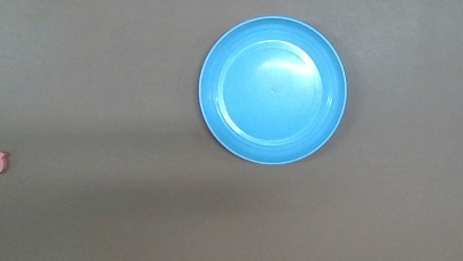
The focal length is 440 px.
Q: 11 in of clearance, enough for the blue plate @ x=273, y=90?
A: Yes.
